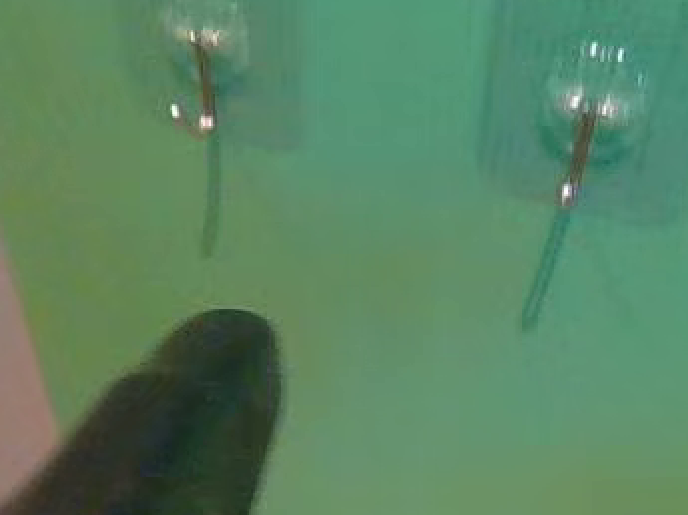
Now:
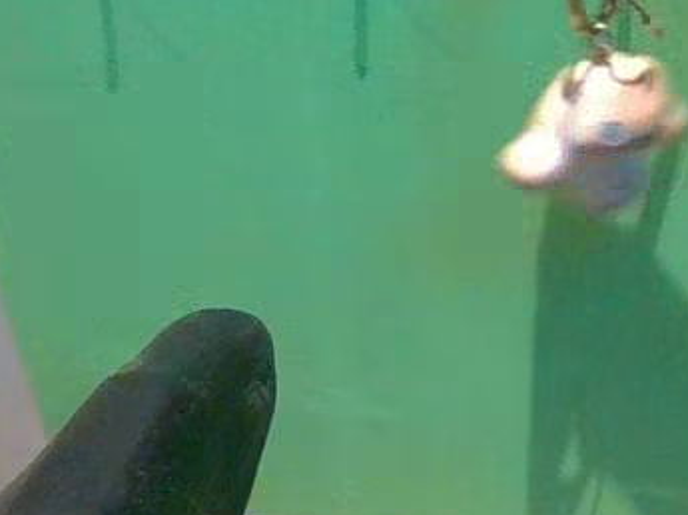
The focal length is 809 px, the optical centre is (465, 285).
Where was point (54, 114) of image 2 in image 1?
[132, 257]
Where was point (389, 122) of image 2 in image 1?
[547, 385]
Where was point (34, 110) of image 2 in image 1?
[108, 247]
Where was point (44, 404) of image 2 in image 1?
hidden
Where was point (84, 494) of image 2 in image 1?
on the gripper
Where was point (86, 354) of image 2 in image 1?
hidden
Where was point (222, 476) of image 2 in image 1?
on the gripper
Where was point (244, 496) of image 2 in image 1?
on the gripper
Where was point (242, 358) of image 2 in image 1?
on the gripper
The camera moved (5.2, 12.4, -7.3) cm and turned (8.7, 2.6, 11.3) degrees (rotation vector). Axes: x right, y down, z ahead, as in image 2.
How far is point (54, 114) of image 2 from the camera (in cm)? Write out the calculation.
Match in image 1: (132, 257)
Lens distortion: small
Corrected for the turn = (132, 257) rotated by (-8.7, -2.6, -11.3) degrees = (97, 452)
Shift in y = 452 - 114 = 338 px
Pixels from centre = 452 - 285 = 167 px
Depth = (focal length · move down - pixels from centre · move ahead) / shift = (809 · 12.4 - 167 · (-7.3)) / 338 = (10031.6 - (-1219.1)) / 338 = 11250.7 / 338 = 33.3 cm
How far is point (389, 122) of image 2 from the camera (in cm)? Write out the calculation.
Match in image 1: (547, 385)
Lens distortion: small
Corrected for the turn = (547, 385) rotated by (-8.7, -2.6, -11.3) degrees = (543, 497)
Shift in y = 497 - 122 = 375 px
Pixels from centre = 497 - 285 = 212 px
Depth = (focal length · move down - pixels from centre · move ahead) / shift = (809 · 12.4 - 212 · (-7.3)) / 375 = (10031.6 - (-1547.6)) / 375 = 11579.2 / 375 = 30.9 cm
